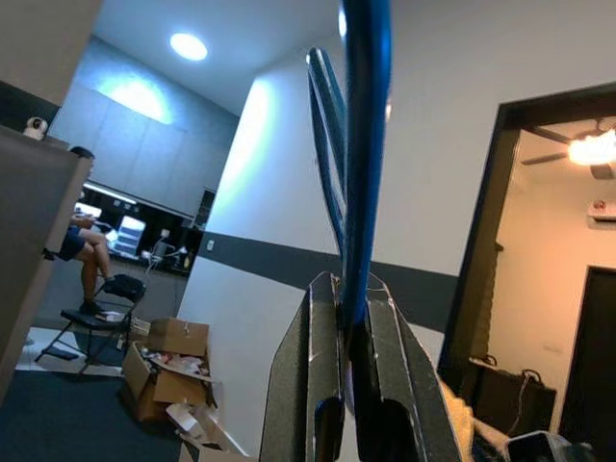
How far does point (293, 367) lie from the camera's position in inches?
2.92

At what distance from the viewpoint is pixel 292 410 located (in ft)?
0.218

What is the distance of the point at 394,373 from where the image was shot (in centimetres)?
7.0

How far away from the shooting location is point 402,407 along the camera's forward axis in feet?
0.214

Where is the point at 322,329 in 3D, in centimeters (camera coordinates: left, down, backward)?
(-0.3, 2.0, -8.0)

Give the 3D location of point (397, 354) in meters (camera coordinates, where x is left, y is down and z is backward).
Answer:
(-0.017, 0.023, -0.073)

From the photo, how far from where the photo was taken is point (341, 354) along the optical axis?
75 mm

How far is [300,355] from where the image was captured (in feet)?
0.248

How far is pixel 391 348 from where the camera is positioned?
2.93 inches

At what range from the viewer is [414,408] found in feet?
0.214

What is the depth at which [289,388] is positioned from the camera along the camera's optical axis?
70mm
